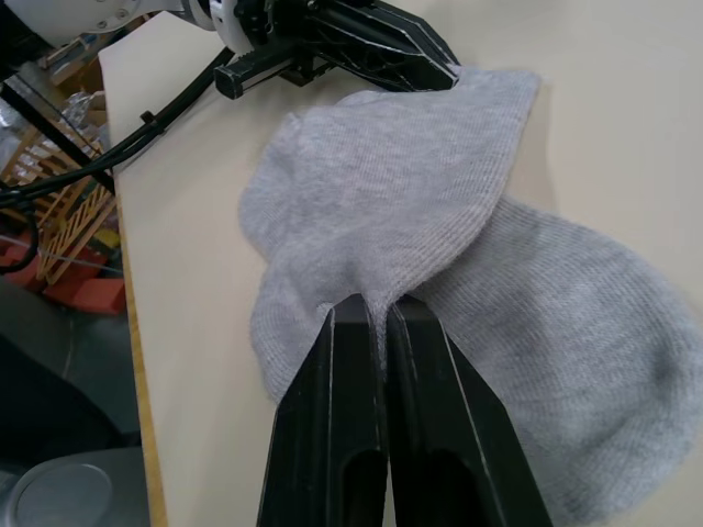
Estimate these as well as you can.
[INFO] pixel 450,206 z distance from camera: 12 cm
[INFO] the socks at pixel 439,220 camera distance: 11 cm
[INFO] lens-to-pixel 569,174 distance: 13 cm
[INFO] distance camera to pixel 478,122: 15 cm
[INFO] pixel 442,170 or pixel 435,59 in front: pixel 442,170
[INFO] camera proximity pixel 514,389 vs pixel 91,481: pixel 514,389
